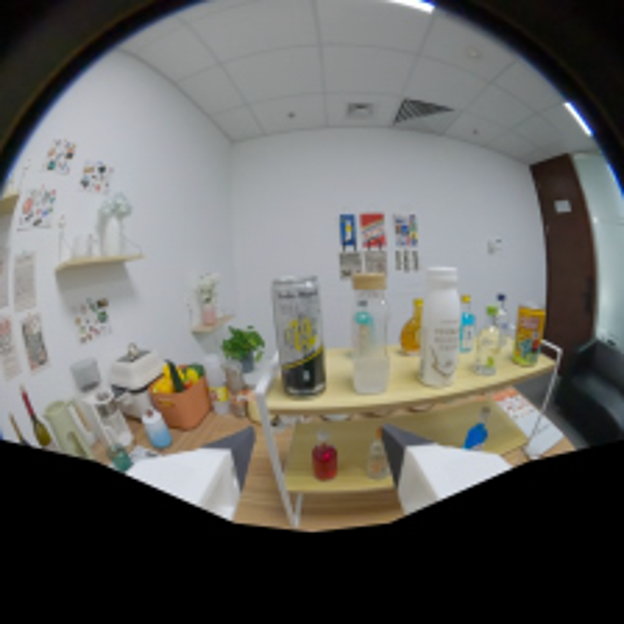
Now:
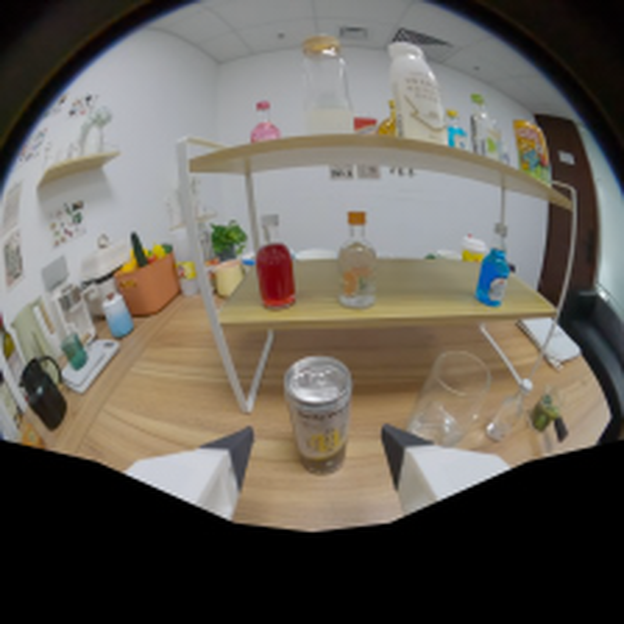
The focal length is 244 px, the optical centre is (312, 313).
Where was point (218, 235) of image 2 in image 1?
[238, 340]
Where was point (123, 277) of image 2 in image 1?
[161, 396]
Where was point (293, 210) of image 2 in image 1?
hidden
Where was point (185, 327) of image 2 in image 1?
hidden
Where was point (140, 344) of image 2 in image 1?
hidden
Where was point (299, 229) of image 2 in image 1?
hidden
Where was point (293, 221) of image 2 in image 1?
hidden
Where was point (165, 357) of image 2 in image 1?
hidden
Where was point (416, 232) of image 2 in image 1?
hidden
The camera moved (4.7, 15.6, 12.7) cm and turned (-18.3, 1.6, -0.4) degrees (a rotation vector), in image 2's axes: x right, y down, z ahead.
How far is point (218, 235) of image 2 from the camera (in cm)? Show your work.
Same point in image 1: (238, 340)
Lens distortion: too large to triangulate
Estimated depth ~ 132.2 cm
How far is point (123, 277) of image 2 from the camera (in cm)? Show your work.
Same point in image 1: (161, 396)
Lens distortion: too large to triangulate
Estimated depth ~ 53.9 cm
